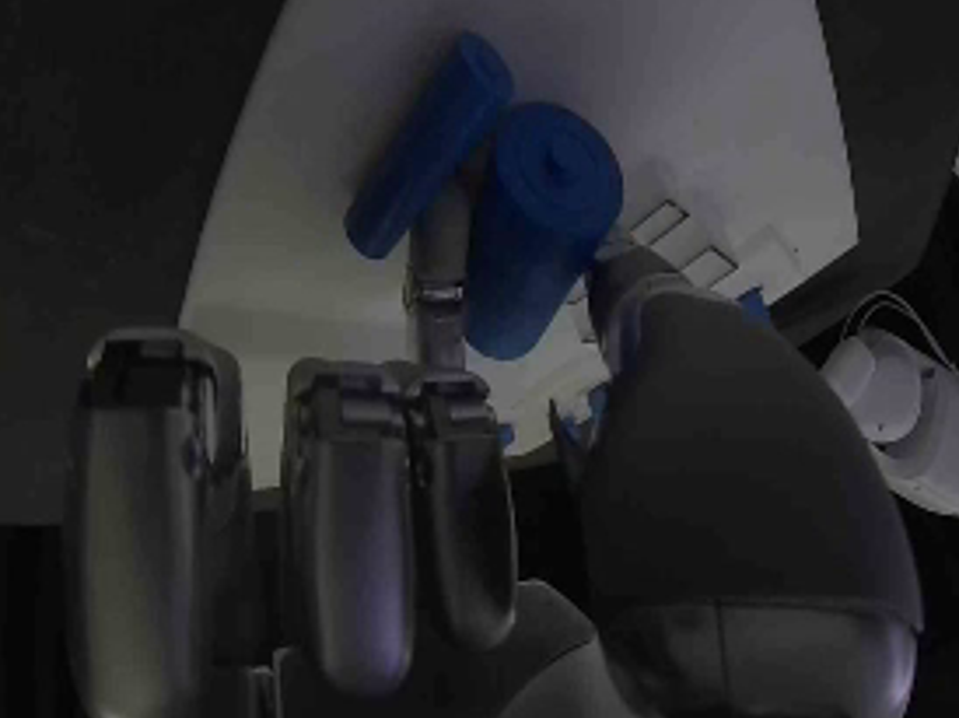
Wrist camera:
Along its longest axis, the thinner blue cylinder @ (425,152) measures 0.05 m.
